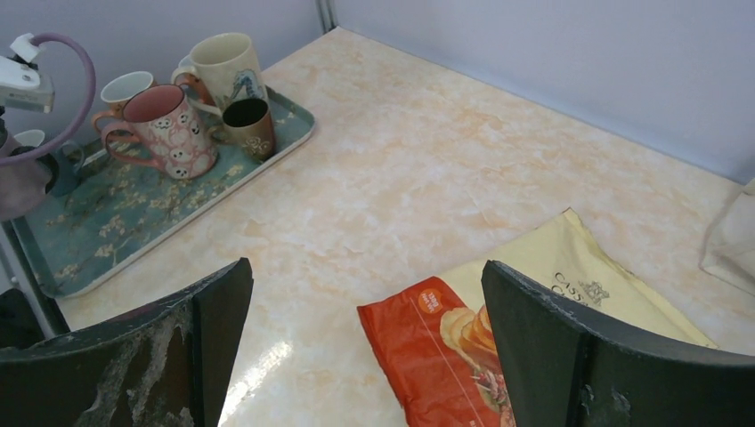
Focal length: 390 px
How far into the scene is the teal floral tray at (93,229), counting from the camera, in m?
0.558m
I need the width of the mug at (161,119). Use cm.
12.7cm
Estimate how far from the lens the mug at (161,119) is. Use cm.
50.6cm
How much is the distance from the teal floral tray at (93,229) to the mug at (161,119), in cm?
20.3cm
